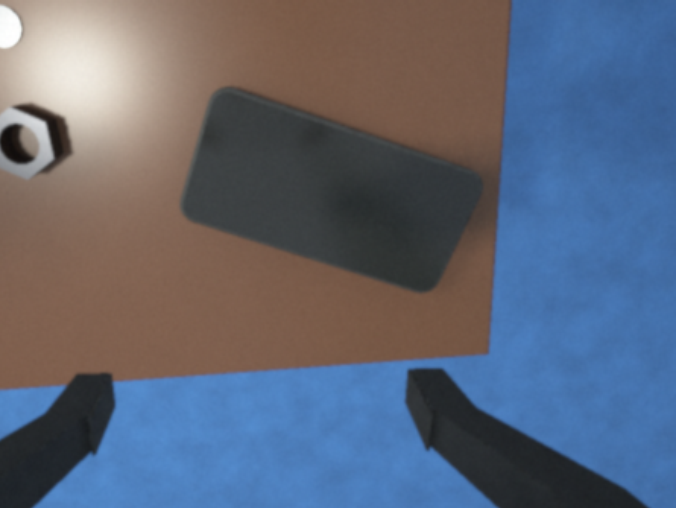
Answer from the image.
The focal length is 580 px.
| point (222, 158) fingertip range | 19 centimeters. |
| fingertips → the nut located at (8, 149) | 23 centimeters. |
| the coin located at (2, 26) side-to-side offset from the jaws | Left 13 centimeters. |
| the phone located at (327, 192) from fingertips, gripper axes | Right 4 centimeters, up 1 centimeter, forward 19 centimeters. |
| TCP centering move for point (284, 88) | Right 1 centimeter, up 6 centimeters. |
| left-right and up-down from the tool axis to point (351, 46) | Right 5 centimeters, up 8 centimeters. |
